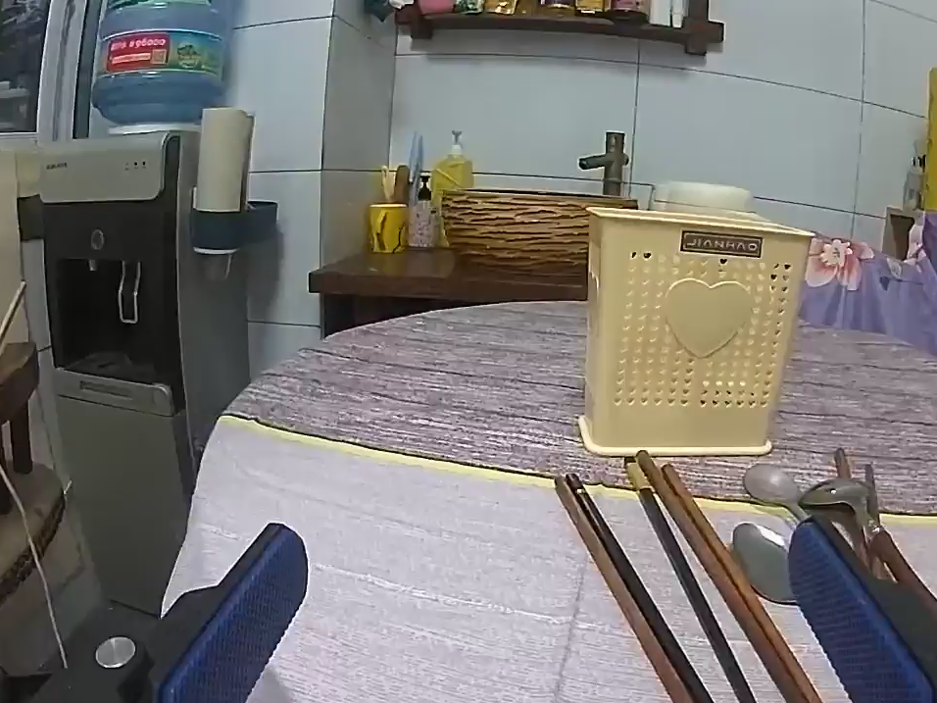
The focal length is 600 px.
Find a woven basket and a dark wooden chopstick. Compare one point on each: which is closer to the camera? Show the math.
Woven basket: at (494, 226), depth ≈ 103.1 cm
Dark wooden chopstick: at (684, 700), depth ≈ 18.8 cm
Depths: 18.8 < 103.1
Closer to the camera: dark wooden chopstick
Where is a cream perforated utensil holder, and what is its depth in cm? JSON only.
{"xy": [690, 298], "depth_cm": 36.0}
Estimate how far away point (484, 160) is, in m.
1.398
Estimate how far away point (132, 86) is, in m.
0.760
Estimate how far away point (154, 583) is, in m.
0.955
